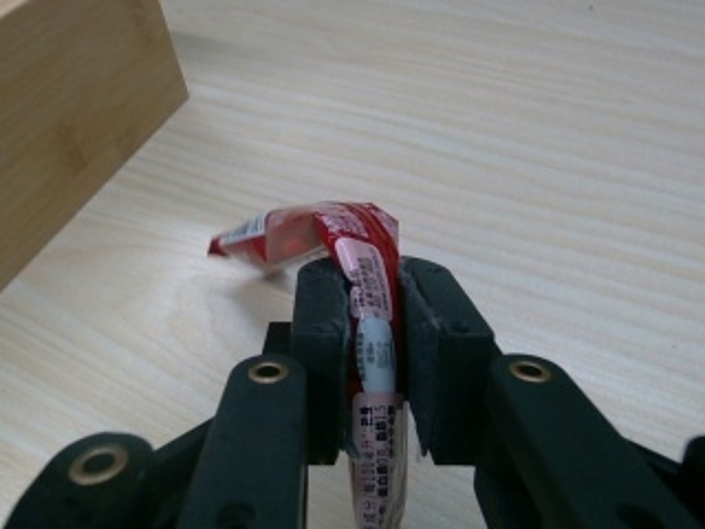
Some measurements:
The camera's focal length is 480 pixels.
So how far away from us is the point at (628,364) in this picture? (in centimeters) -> It's 15.2 cm away.
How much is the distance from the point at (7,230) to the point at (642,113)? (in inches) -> About 10.6 in apart.
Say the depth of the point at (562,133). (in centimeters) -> The point at (562,133) sits about 21.9 cm away.
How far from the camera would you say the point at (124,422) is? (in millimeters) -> Looks like 142 mm.
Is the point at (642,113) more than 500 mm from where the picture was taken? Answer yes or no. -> No
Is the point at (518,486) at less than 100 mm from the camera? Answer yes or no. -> Yes
